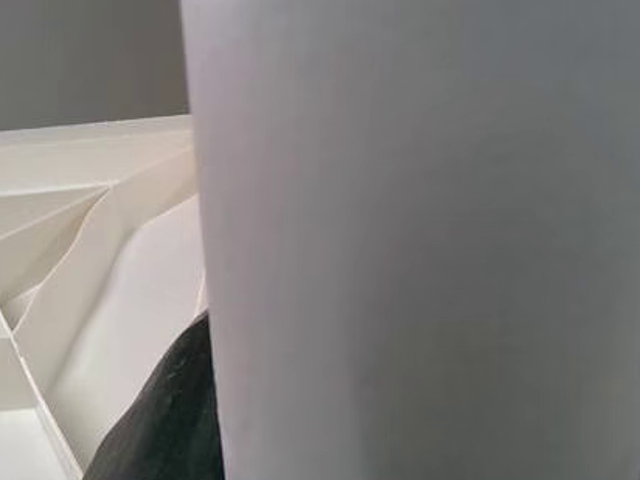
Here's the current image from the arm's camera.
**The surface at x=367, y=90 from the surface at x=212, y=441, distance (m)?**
0.036m.

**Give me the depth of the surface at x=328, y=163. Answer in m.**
0.048m.

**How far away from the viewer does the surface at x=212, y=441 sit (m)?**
0.060m.

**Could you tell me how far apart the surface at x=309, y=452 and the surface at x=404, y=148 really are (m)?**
0.027m.

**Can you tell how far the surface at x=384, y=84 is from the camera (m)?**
0.045m.

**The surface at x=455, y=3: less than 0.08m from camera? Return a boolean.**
True

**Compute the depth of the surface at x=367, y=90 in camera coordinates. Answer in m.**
0.046m.

